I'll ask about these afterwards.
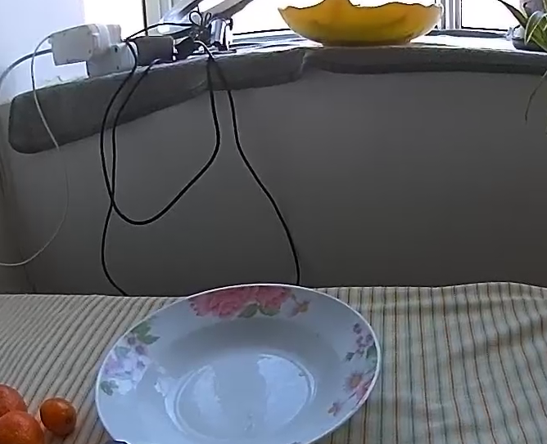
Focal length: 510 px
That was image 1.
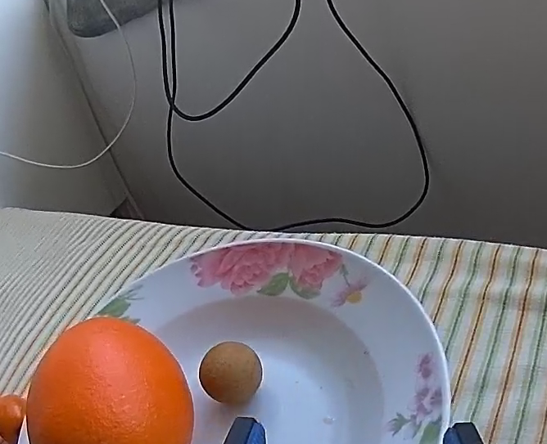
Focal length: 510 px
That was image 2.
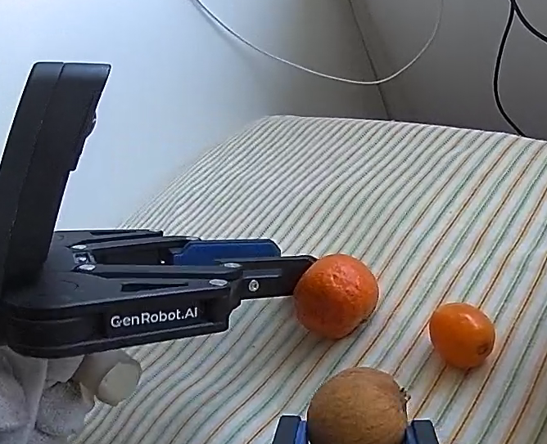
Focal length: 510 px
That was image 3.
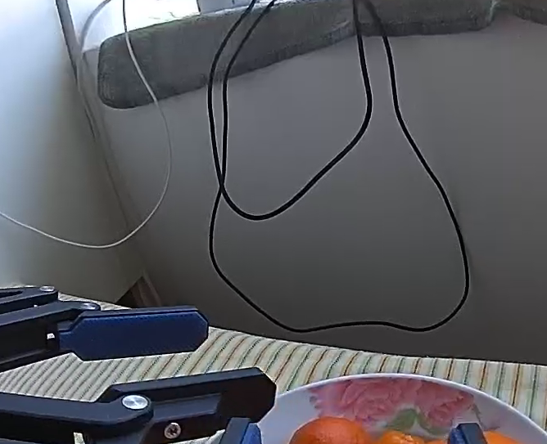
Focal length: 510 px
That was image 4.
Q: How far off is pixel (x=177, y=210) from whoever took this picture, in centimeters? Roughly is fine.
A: 58 centimeters
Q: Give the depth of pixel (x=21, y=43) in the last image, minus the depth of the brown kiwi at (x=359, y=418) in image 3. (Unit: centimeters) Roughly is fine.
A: 39 centimeters
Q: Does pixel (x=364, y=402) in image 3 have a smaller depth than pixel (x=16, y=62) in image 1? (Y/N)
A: Y
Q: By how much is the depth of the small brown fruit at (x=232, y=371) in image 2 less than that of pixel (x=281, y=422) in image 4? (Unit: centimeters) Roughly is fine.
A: 3 centimeters
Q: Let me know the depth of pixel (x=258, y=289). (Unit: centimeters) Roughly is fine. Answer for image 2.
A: 23 centimeters
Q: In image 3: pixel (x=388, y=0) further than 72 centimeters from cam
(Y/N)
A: N
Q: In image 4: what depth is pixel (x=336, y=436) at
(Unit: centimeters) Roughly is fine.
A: 19 centimeters
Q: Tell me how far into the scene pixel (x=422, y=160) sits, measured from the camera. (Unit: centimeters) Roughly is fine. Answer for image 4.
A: 42 centimeters
